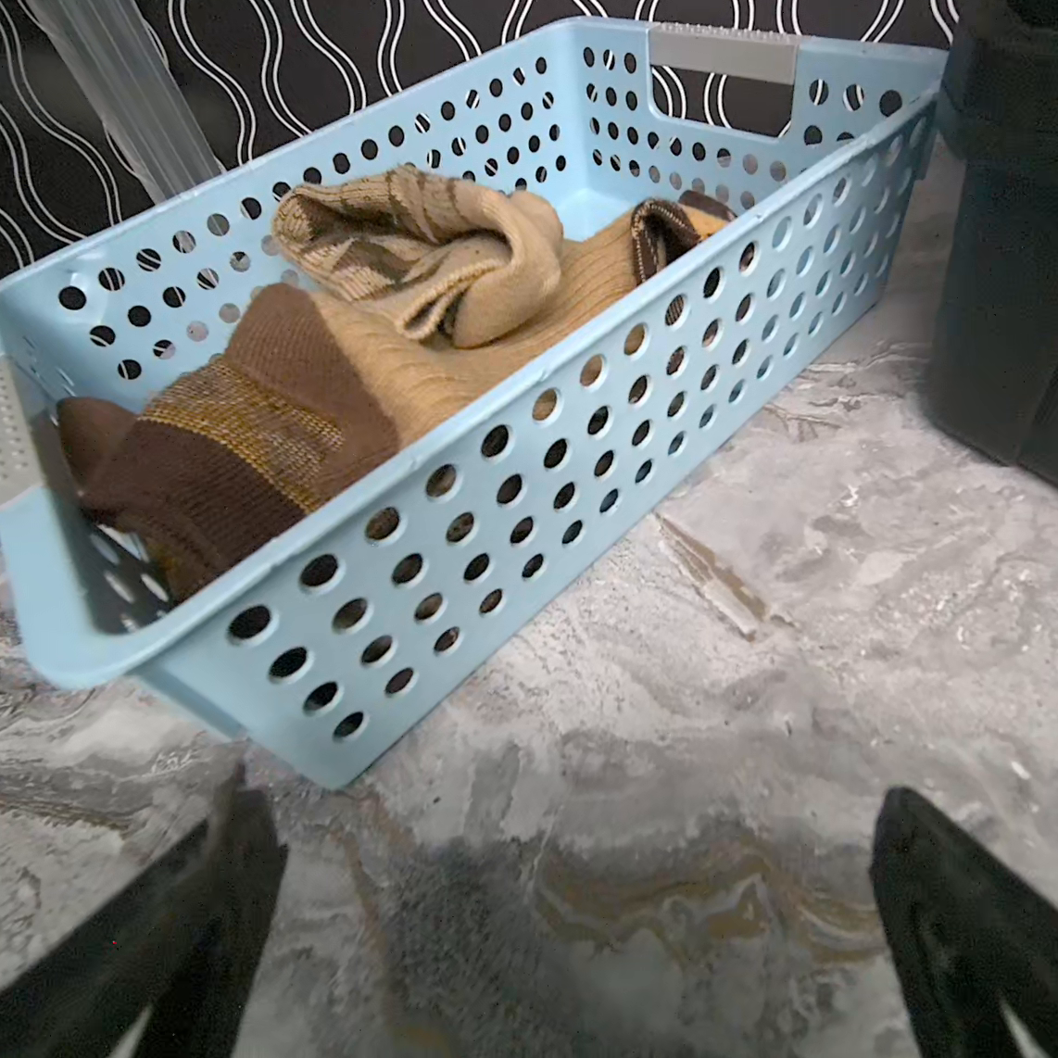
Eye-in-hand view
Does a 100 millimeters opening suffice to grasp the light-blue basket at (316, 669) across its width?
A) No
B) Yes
A)
